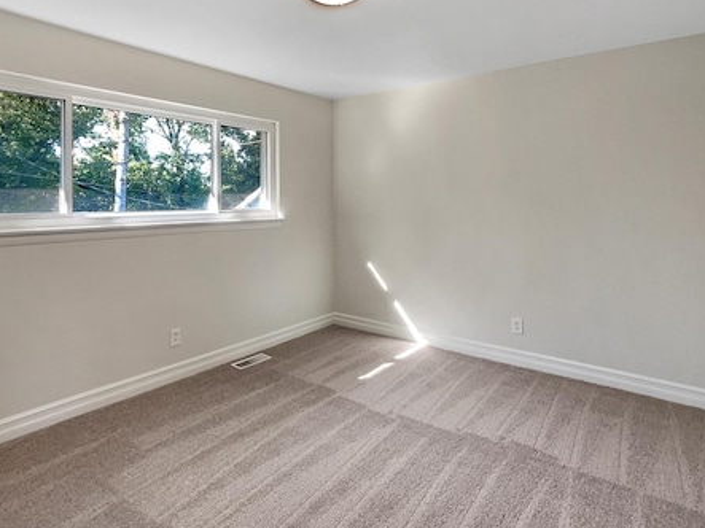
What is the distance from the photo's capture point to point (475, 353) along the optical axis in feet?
12.4

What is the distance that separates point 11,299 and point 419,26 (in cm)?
281

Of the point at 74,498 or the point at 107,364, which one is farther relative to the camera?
the point at 107,364

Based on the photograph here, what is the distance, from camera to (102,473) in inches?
84.6

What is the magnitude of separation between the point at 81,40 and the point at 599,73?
343 centimetres

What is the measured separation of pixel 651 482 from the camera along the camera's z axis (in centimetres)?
219

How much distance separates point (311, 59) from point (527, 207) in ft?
6.56

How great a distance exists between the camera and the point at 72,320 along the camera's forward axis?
2.58 m

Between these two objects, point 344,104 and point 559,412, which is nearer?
point 559,412

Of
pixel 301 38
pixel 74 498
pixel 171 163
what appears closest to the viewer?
pixel 74 498

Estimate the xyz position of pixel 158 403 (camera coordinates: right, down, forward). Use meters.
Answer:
(-1.29, 0.90, 2.85)

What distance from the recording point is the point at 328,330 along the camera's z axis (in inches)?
176

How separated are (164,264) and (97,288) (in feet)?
1.55

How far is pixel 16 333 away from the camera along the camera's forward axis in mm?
2355

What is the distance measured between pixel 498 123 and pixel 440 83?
2.15 feet

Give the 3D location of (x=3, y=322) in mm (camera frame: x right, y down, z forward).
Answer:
(-1925, 313, 2297)

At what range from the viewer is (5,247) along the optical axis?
88.7 inches

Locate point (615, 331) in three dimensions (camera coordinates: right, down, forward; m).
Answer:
(1.81, 0.45, 3.15)

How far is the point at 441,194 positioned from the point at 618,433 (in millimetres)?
2079

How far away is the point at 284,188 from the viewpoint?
12.9 feet

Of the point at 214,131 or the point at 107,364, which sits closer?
the point at 107,364

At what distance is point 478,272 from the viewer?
145 inches

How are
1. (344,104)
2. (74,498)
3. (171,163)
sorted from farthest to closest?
(344,104) → (171,163) → (74,498)
